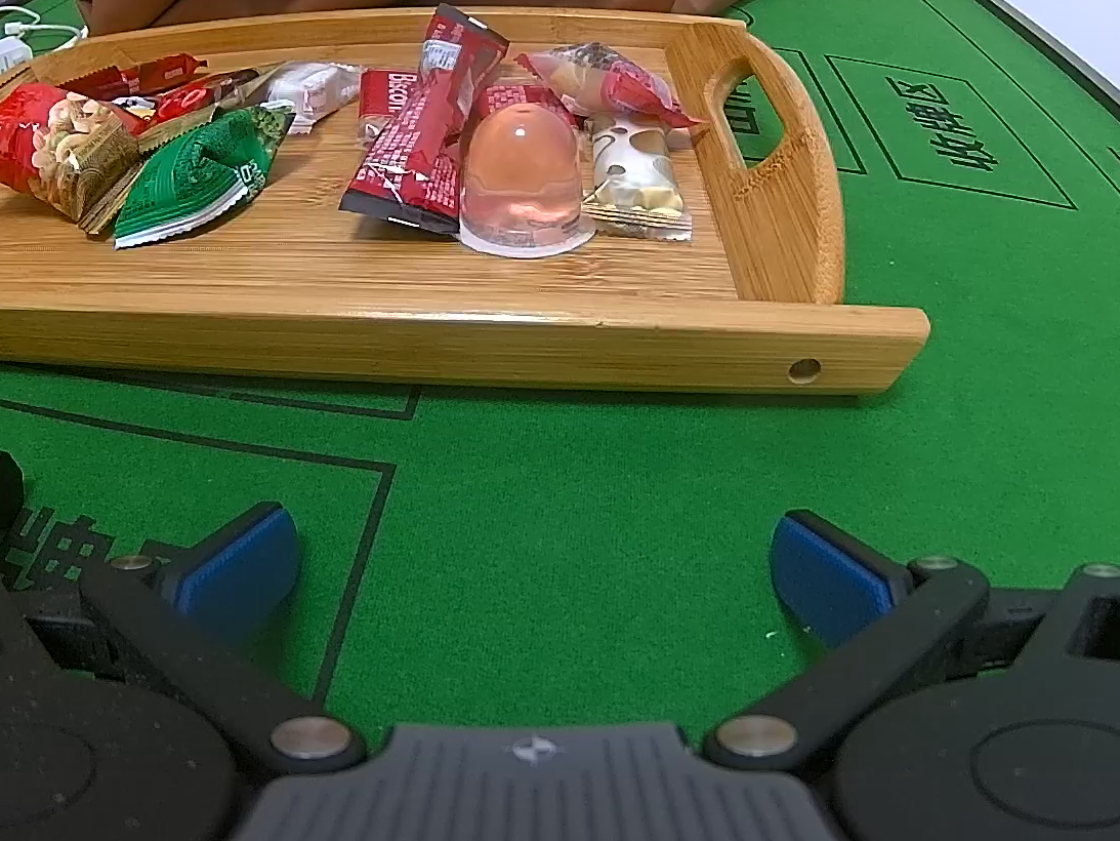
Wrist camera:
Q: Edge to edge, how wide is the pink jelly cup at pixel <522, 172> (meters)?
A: 0.036 m
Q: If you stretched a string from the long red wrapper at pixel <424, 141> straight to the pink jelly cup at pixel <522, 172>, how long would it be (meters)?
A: 0.041 m
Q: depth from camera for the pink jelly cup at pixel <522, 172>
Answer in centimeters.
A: 22.0 cm
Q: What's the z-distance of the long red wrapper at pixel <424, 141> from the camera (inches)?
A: 9.5 in
